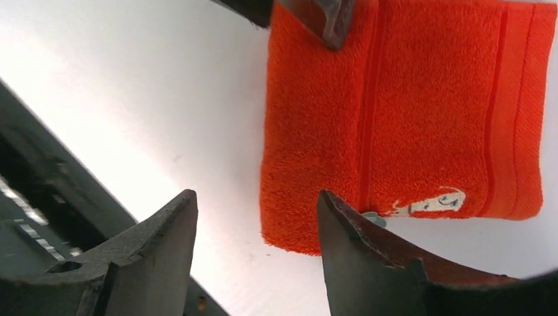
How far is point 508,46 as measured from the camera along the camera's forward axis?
0.191 meters

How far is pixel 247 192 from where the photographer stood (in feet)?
0.671

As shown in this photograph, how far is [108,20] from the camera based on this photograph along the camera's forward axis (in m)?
0.166

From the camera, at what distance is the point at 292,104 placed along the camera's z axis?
0.562 ft

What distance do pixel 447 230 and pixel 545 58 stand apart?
115mm

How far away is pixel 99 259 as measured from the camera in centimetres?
7.7

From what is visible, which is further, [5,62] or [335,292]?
[5,62]

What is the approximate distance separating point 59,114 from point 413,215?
197mm

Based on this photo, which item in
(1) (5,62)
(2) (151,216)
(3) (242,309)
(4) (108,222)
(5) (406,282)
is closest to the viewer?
(5) (406,282)

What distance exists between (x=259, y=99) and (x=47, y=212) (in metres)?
0.128

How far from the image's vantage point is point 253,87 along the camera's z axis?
190mm

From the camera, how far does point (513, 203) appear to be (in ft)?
0.662

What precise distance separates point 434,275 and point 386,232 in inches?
1.30

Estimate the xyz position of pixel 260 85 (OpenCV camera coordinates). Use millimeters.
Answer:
(-10, -38, 190)

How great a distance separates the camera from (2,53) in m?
0.159

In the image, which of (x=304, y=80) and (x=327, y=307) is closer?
(x=304, y=80)

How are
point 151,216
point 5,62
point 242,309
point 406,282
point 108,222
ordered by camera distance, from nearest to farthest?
point 406,282 < point 151,216 < point 5,62 < point 108,222 < point 242,309

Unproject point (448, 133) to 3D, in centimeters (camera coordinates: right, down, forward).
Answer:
(9.2, -1.4, 19.7)

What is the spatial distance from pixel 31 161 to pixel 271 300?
160mm

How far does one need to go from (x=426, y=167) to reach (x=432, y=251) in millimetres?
77

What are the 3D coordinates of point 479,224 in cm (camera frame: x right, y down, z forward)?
(13.5, 4.4, 24.5)

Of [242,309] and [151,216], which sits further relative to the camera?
[242,309]

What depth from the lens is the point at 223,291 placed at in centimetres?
21.8
